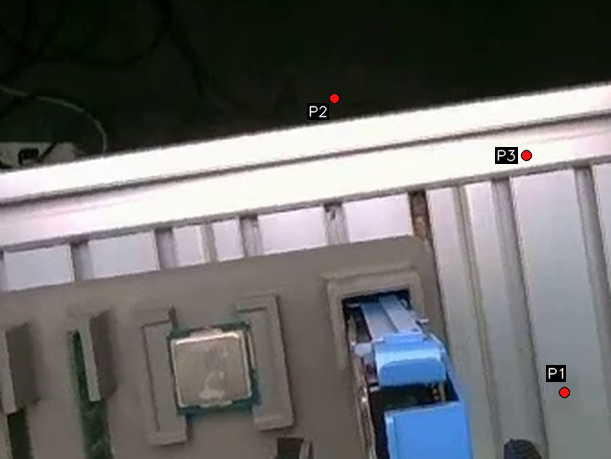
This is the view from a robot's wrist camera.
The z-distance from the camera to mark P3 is 33 cm.
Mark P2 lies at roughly 116 cm from the camera.
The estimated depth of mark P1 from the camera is 33 cm.
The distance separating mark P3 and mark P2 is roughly 85 cm.
